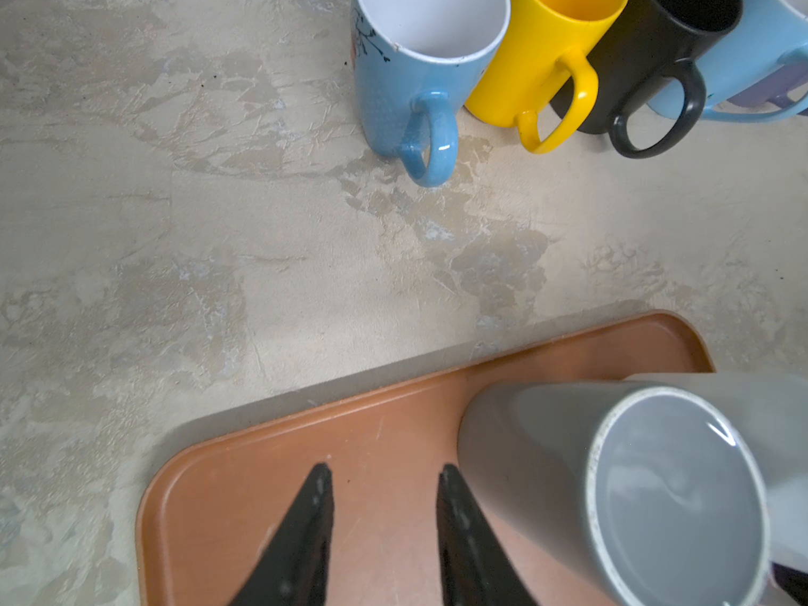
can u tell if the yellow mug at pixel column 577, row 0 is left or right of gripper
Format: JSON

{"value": "right"}

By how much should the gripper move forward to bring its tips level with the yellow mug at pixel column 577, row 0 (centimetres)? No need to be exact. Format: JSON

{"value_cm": 23}

